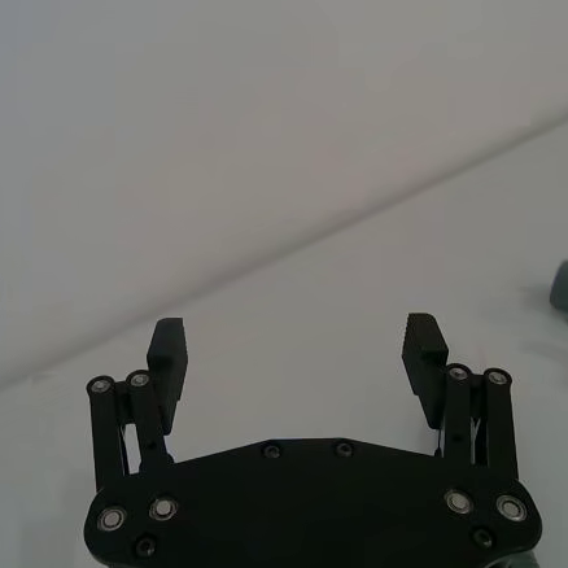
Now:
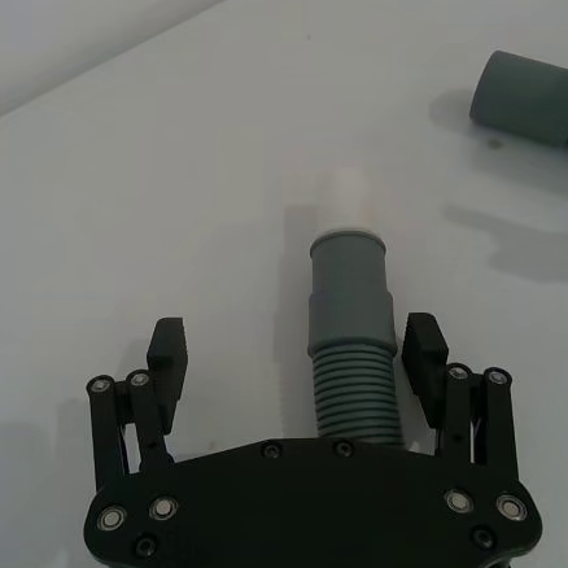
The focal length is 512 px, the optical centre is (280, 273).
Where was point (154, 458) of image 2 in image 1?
on the gripper
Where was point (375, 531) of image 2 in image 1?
on the gripper
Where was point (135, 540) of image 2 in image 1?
on the gripper
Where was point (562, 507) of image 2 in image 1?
out of view
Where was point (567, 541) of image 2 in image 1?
out of view
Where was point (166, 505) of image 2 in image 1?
on the gripper
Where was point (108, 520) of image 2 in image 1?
on the gripper
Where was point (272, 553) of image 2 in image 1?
on the gripper
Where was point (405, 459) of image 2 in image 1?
on the gripper
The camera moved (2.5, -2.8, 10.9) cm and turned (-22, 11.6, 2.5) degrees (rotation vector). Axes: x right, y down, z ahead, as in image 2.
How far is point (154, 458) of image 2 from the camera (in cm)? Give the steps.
In image 1: it moves with the camera, so can't triangulate
Estimated depth ≈ 11.6 cm
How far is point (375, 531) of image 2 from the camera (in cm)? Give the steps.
In image 1: it moves with the camera, so can't triangulate
Estimated depth ≈ 9.2 cm
